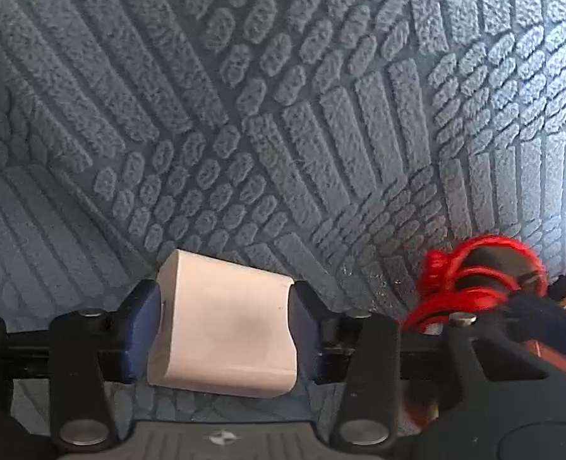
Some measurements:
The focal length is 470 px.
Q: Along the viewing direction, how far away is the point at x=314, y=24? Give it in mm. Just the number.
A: 127
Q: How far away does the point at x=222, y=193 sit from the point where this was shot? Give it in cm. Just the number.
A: 17.7
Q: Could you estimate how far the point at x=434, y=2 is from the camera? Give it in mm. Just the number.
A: 123
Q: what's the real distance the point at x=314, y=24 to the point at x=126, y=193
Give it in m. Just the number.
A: 0.091
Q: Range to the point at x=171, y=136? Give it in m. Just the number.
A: 0.154
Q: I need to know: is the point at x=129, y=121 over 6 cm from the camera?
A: Yes.
